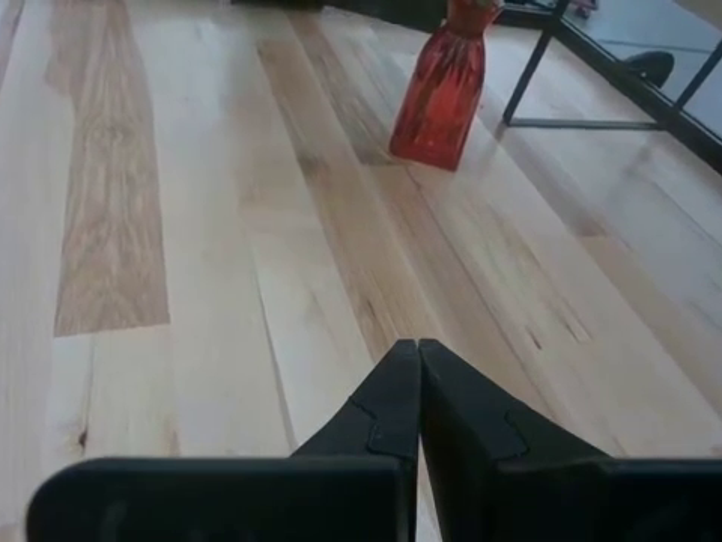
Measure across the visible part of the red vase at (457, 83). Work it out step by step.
Real span ≈ 4.5 cm
Endpoints: (416, 70), (480, 91)
Apparent span = sqrt((480 - 416)^2 + (91 - 70)^2) = 67 px
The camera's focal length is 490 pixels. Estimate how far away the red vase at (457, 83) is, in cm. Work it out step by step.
Depth = focal length * real span / apparent span = 490 * 4.5 / 67 = 32.9 cm
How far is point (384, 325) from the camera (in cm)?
24.8
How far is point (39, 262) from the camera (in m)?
0.228
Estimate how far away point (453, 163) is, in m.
0.358
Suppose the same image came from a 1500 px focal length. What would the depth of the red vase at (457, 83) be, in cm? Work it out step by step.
Depth = focal length * real span / apparent span = 1500 * 4.5 / 67 = 100.7 cm
